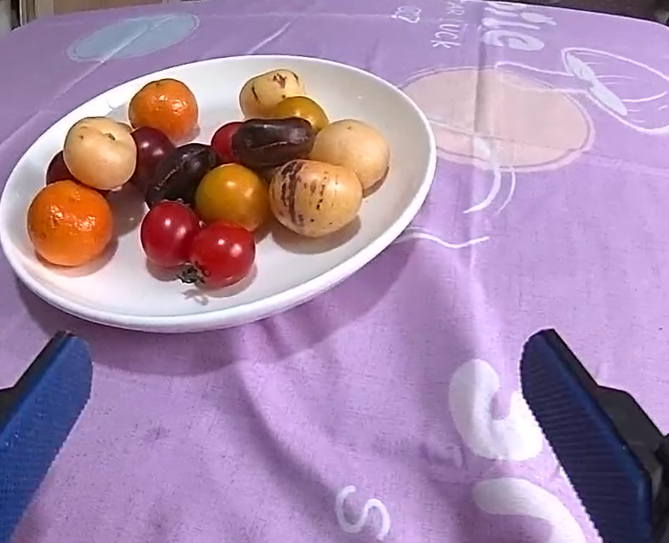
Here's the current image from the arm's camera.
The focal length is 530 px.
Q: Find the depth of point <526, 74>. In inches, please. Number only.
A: 16.3
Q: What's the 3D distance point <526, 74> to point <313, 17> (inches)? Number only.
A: 10.1
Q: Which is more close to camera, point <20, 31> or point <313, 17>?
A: point <313, 17>
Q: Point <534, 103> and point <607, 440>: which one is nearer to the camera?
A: point <607, 440>
